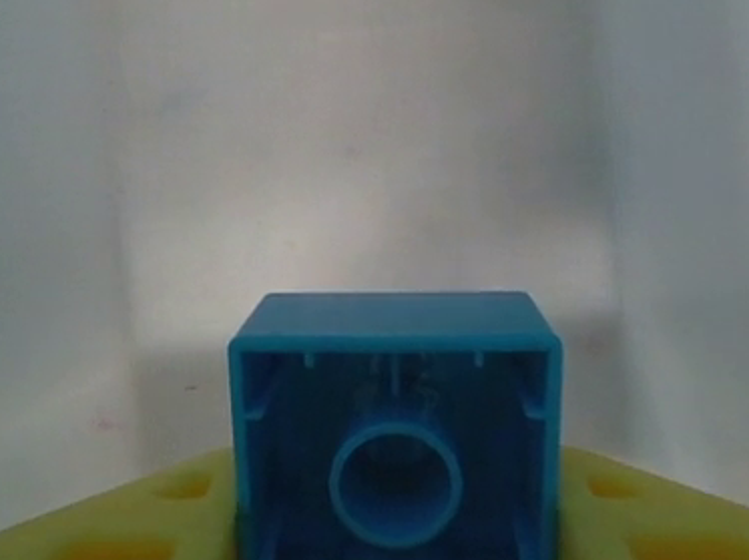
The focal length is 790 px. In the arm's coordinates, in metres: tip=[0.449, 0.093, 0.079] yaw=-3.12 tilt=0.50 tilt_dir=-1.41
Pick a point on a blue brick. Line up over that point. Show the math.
Blue brick: pixel (394, 414)
Where the gripper would land: (398, 488)
Error right in the image ≈ 0.001 m
Error up in the image ≈ 0.012 m
Image right, in the arm's axes = (cos(yaw), sin(yaw)) = (cos(-3.12), sin(-3.12)) = (-1.000, -0.022)
Image up, in the arm's axes = (-sin(yaw), cos(yaw)) = (0.022, -1.000)
Move = error right × image right + error up × image up = 0.001 × (-1.000, -0.022) + 0.012 × (0.022, -1.000) = (-0.001, -0.012) m
Target = tip + move = (0.449, 0.093) + (-0.001, -0.012) = (0.448, 0.081) m
Distance to move = √((-0.001)² + (-0.012)²) = 0.012 m
Lined up to begin with (within 0.02 m)? 0.012 < 0.02, so yes
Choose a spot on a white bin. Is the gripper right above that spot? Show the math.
White bin: pixel (153, 17)
Where the gripper would land: (398, 488)
Error right in the image ≈ -0.053 m
Error up in the image ≈ 0.075 m
Image right, in the arm's axes = (cos(yaw), sin(yaw)) = (cos(-3.12), sin(-3.12)) = (-1.000, -0.022)
Image up, in the arm's axes = (-sin(yaw), cos(yaw)) = (0.022, -1.000)
Move = error right × image right + error up × image up = -0.053 × (-1.000, -0.022) + 0.075 × (0.022, -1.000) = (0.055, -0.074) m
Target = tip + move = (0.449, 0.093) + (0.055, -0.074) = (0.504, 0.019) m
Distance to move = √(0.055² + (-0.074)²) = 0.092 m
Lined up (within 0.02 m)? 0.092 ≥ 0.02, so no
